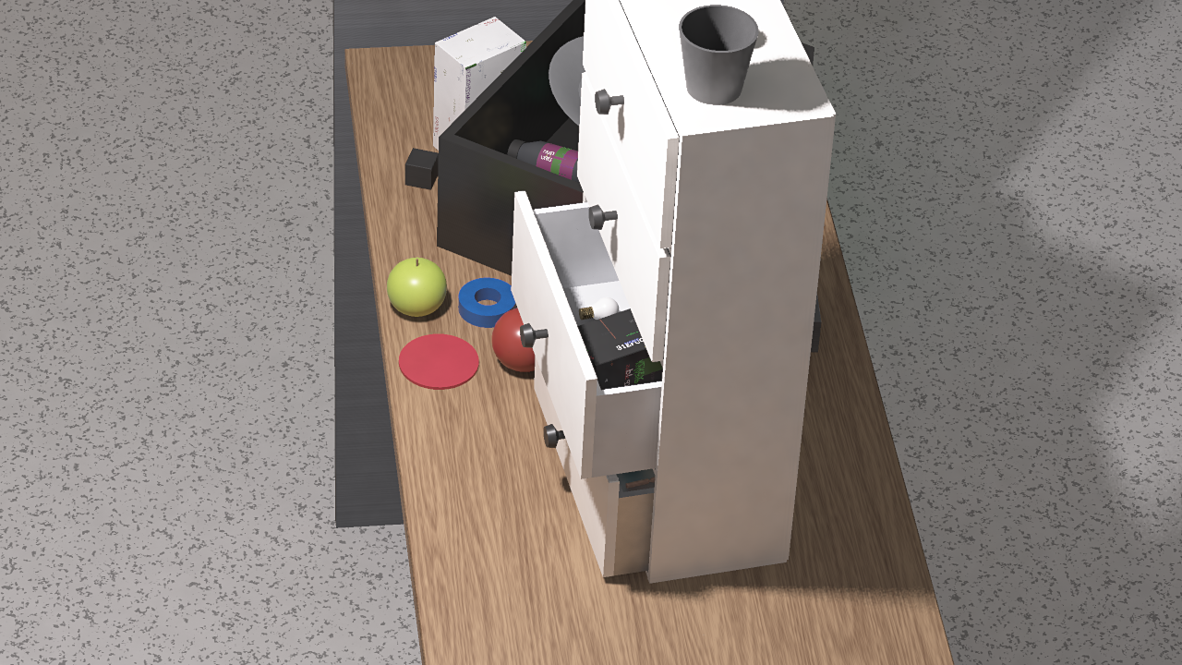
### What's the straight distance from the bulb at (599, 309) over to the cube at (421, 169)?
~0.5 m

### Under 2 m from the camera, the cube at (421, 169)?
no

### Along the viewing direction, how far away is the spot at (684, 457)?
~4.1 m

